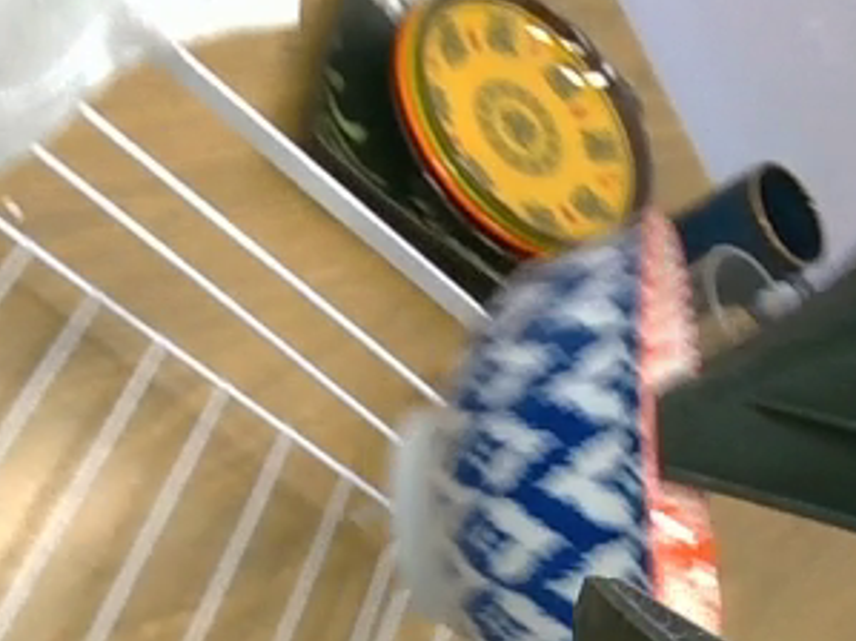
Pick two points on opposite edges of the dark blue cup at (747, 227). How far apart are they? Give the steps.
Real size ≈ 5.8 cm
Edges: (725, 183), (774, 280)
Size in pixels = sqrt((774 - 725)^2 + (280 - 183)^2) = 109 px
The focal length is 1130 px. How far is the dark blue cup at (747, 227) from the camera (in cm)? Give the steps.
Distance = focal length * real size / size in pixels = 1130 * 5.8 / 109 = 60.1 cm
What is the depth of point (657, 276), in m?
0.215
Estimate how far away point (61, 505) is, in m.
0.397
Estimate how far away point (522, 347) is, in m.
0.213
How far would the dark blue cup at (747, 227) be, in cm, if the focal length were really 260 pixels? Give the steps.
Distance = focal length * real size / size in pixels = 260 * 5.8 / 109 = 13.8 cm
